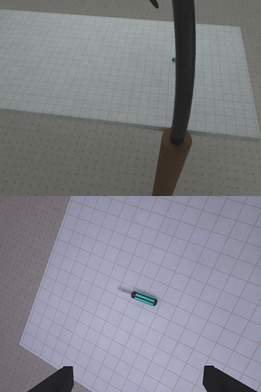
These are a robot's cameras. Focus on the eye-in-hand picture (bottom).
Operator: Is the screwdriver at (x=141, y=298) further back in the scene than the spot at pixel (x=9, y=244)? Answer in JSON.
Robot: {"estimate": false}
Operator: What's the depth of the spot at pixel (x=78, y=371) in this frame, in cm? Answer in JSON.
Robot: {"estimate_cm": 41.4}
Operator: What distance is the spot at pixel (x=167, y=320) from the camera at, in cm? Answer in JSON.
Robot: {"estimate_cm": 35.7}
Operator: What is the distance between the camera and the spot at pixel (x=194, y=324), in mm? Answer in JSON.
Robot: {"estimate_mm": 343}
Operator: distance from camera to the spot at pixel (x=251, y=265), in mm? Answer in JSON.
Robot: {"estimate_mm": 315}
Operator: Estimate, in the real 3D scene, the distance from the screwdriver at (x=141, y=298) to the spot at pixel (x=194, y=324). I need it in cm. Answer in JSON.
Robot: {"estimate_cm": 11.6}
